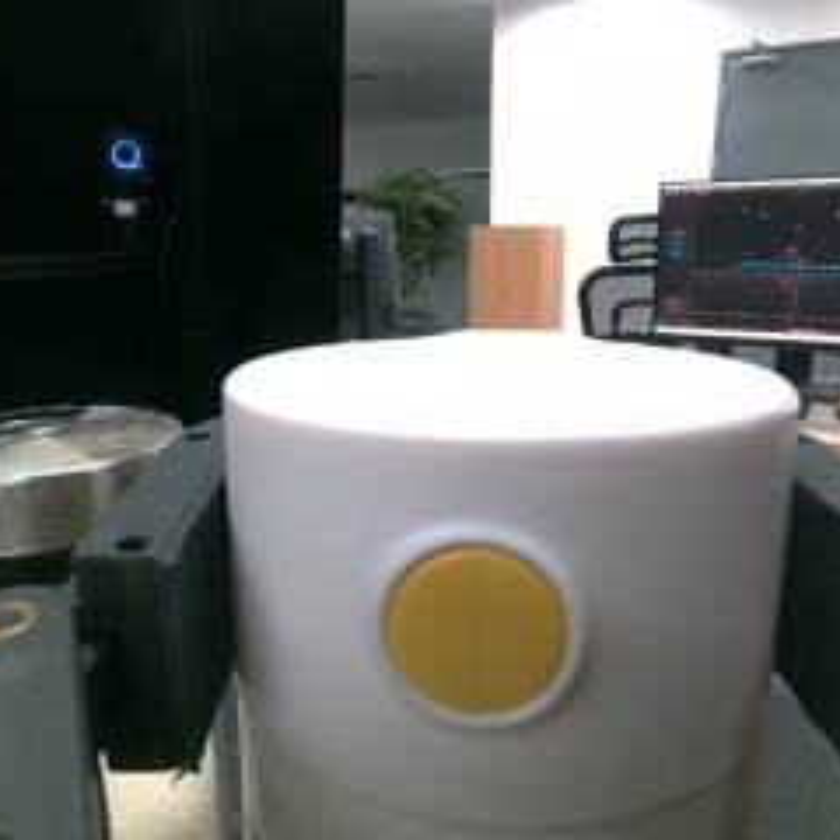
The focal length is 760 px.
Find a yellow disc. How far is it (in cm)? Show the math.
Pixel: (477, 621)
Edges: (397, 589), (556, 669)
Span in pixels = √((556 − 397)² + (669 − 589)²) = 178 px
True span ≈ 1.5 cm
Depth = focal length × true span ÷ span in pixels = 760 × 1.5 ÷ 178 = 6.4 cm
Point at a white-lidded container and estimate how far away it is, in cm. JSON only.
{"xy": [509, 491], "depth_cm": 6.0}
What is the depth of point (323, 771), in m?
0.071
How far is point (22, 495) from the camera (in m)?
0.127
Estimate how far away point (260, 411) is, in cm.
6.9
